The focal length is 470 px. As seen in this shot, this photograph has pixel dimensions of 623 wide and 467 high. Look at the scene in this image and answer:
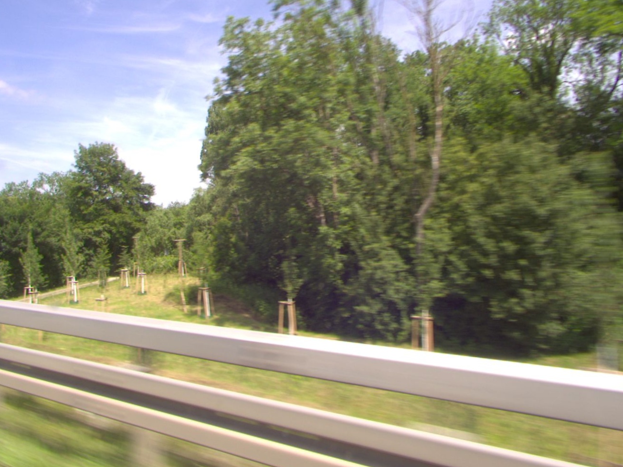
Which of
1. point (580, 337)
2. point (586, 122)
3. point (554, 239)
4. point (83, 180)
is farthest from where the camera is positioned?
point (83, 180)

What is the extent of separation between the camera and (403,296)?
2073 cm

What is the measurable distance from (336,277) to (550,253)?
42.9 feet

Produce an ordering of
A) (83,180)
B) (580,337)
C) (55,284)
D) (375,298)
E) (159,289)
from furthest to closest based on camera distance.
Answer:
(83,180)
(55,284)
(159,289)
(375,298)
(580,337)

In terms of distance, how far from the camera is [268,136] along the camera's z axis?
22.9 metres

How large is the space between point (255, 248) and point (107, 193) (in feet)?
92.9

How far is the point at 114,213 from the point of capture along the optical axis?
59.5 m

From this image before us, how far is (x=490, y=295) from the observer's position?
18.9 meters

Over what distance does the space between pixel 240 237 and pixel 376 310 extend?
18.4 m

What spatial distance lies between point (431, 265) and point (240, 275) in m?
19.9

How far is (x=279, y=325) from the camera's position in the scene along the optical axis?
29.8 metres

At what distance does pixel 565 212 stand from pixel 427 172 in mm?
6626

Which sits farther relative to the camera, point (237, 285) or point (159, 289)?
point (159, 289)

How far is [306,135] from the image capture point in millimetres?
20134

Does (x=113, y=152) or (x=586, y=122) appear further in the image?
(x=113, y=152)

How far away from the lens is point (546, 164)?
18.3m

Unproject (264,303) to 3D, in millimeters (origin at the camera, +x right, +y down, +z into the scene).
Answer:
(-3213, 4555, 31707)

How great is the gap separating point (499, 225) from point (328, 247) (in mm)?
12302

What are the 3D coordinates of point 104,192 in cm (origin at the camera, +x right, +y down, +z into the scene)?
(-2725, -521, 6034)

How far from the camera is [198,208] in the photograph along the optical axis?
57.0 meters

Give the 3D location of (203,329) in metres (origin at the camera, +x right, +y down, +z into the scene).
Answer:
(-5.86, 5.00, 25.12)

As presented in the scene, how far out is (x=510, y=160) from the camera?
1849 cm

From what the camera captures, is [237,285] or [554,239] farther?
[237,285]
